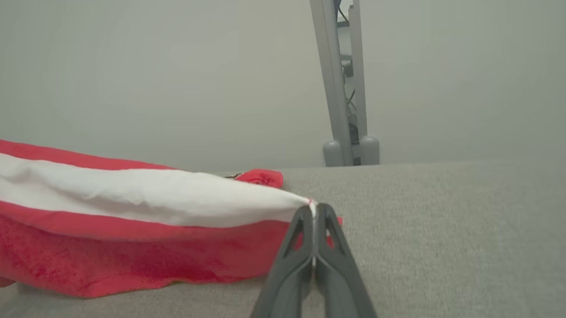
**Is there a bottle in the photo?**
No

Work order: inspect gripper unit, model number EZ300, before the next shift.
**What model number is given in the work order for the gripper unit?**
EZ300

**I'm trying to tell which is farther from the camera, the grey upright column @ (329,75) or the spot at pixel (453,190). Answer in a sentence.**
Of the grey upright column @ (329,75) and the spot at pixel (453,190), the one sitting further away is the grey upright column @ (329,75).

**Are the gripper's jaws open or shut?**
The jaws are closed together at the tips.

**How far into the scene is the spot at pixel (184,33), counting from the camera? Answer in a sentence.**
From the lens, the spot at pixel (184,33) is about 54.9 cm away.

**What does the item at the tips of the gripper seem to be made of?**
Fabric

